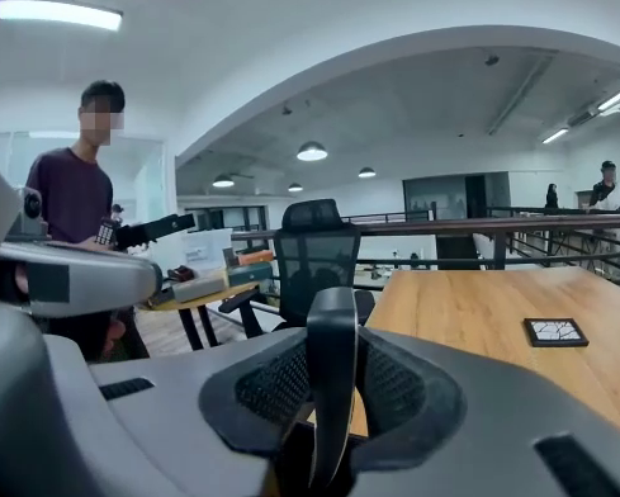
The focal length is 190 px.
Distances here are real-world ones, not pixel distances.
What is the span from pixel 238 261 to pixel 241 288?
0.415 metres

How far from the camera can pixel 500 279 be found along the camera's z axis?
0.590m

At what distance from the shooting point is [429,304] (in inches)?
22.47

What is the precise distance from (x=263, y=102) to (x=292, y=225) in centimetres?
123.9

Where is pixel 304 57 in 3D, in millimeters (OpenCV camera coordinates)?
(-82, -1420, 1046)

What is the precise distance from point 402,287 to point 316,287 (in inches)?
20.08

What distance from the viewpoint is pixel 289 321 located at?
1171 millimetres

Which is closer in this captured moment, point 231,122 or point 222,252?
point 222,252

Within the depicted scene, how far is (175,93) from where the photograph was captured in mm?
2040

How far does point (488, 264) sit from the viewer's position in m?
0.797

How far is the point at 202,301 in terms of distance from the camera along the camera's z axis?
905mm

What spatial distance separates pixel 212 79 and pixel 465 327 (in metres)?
3.059

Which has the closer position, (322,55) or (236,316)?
(322,55)

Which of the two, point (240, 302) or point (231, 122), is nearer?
point (240, 302)

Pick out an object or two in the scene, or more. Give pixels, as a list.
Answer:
- remote control [332, 403]

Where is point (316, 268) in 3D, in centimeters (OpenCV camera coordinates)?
(3.6, 11.4, 110.6)

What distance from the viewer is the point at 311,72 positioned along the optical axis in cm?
108.1

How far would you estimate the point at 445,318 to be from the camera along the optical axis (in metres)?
0.471
